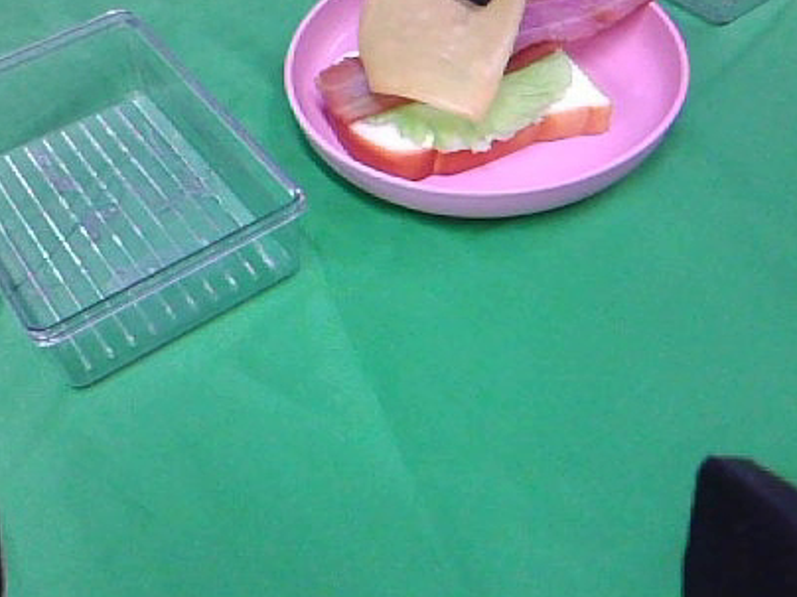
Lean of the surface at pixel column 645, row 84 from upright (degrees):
54°
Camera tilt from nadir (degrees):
39°
